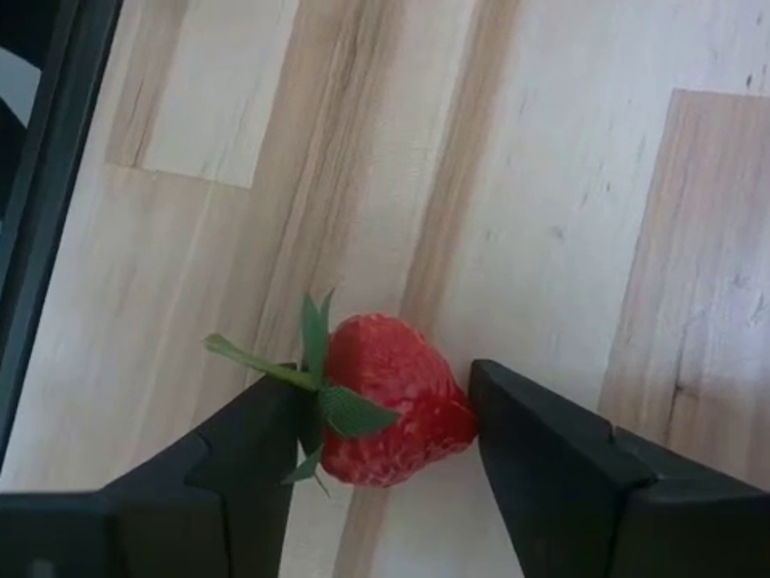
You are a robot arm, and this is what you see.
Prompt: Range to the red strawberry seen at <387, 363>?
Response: 9.9 cm

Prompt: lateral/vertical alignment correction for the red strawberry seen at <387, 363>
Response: left: 0.1 cm, up: 0.8 cm

